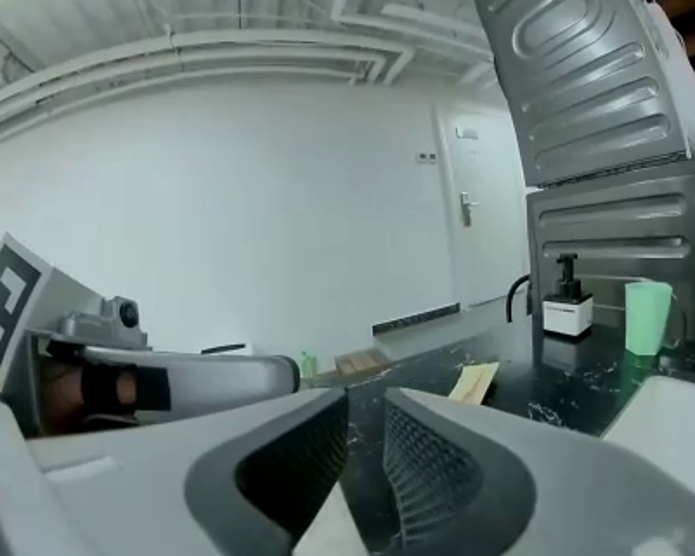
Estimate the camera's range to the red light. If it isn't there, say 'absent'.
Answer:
absent
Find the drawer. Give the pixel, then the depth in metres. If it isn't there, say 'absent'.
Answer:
absent
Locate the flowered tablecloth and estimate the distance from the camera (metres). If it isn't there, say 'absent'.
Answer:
absent
